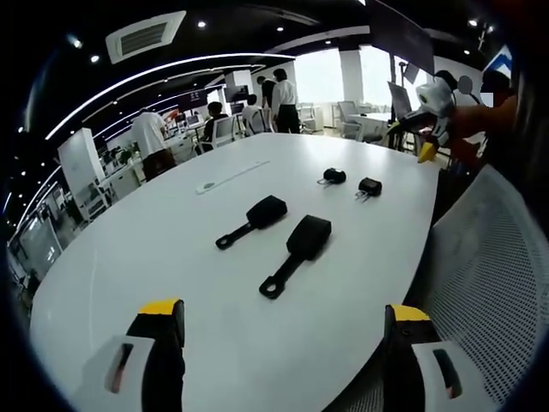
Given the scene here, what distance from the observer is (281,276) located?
0.25m

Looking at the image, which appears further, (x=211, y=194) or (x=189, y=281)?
(x=211, y=194)

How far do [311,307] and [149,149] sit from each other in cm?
252.3

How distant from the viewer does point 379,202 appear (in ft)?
1.21

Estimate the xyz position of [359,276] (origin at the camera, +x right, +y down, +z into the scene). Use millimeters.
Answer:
(109, 84, 235)

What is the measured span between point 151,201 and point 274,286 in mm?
600

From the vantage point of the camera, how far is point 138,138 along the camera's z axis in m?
1.59

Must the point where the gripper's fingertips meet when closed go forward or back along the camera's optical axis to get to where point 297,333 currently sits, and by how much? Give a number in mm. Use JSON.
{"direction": "forward", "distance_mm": 70}

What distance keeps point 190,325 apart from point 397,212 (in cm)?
42.8

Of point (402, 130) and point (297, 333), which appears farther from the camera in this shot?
point (402, 130)

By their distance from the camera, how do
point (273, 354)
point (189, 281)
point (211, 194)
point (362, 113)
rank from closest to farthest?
point (273, 354) → point (189, 281) → point (211, 194) → point (362, 113)

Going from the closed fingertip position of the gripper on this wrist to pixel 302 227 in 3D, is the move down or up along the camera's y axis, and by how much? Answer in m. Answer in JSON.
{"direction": "up", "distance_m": 0.045}

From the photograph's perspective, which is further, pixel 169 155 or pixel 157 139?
pixel 169 155

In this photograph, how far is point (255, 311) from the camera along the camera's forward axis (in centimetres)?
21.6

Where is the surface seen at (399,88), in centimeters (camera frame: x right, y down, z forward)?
(72.5, -81.3, 74.5)

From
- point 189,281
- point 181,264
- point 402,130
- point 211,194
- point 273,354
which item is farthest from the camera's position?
point 211,194

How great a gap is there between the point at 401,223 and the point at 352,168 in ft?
0.89

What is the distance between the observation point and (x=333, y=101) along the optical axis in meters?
4.21

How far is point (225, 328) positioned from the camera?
197 millimetres

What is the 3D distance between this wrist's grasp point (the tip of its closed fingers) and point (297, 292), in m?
0.12

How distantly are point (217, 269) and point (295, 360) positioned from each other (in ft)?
0.62

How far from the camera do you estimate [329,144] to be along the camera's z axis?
2.462ft

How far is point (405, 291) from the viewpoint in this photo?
7.81 inches

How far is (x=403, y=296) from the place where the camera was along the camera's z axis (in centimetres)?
19.3

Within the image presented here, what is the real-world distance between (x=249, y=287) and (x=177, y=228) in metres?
0.26

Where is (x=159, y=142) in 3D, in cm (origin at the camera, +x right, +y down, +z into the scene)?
(-161.0, -97.8, 179.7)

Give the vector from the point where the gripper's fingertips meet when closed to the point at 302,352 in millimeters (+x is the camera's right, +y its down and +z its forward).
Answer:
(18, 93, 49)
